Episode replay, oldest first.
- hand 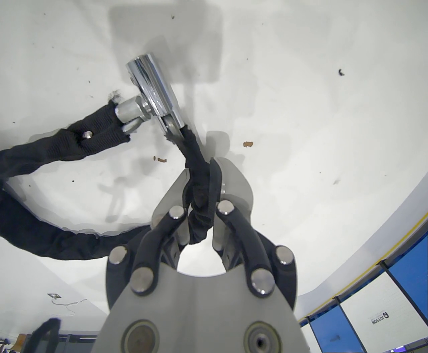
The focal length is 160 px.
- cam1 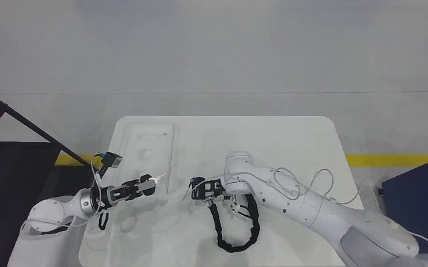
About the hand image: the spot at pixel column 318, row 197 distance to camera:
20.6 cm
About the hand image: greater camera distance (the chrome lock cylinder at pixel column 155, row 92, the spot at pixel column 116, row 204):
the spot at pixel column 116, row 204
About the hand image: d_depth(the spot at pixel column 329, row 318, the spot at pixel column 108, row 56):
288.9 cm
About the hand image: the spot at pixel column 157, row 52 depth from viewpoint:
10.0 cm
